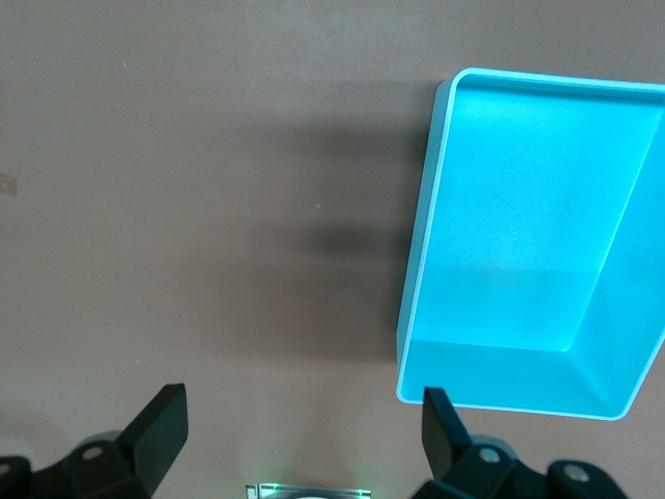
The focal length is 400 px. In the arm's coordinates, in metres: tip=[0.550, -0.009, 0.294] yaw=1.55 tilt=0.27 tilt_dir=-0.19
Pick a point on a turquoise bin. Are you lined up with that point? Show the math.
Turquoise bin: at (532, 312)
Spot straight below the gripper: (334, 204)
Offset right in the picture: about 0.237 m
Offset up in the picture: about -0.133 m
Picture right, in the arm's axes = (cos(yaw), sin(yaw)) = (cos(1.55), sin(1.55)) = (0.021, 1.000)
Picture up, in the arm's axes = (-sin(yaw), cos(yaw)) = (-1.000, 0.021)
Move = offset right * picture right + offset up * picture up = 0.237 * (0.021, 1.000) + (-0.133) * (-1.000, 0.021) = (0.138, 0.234) m
New position = tip + move = (0.550, -0.009) + (0.138, 0.234) = (0.688, 0.225) m
Distance to move = sqrt(0.138^2 + 0.234^2) = 0.272 m
Lined up (within 0.02 m)? 0.272 >= 0.02, so no
